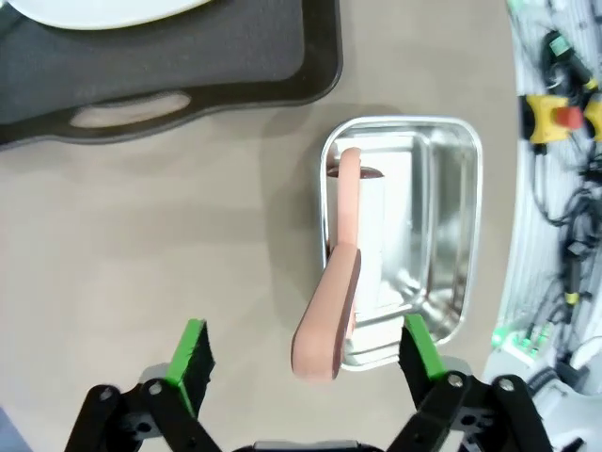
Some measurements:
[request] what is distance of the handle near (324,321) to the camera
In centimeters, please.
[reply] Around 13.3 centimeters.
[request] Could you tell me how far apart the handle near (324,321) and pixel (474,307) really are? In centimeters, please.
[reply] Just about 29.3 centimeters.
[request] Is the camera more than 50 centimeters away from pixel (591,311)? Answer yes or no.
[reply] Yes.
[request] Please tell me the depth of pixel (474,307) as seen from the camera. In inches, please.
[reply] About 13.8 inches.
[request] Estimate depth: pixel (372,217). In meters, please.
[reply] Around 0.227 meters.
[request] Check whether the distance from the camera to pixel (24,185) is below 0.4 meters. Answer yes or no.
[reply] Yes.
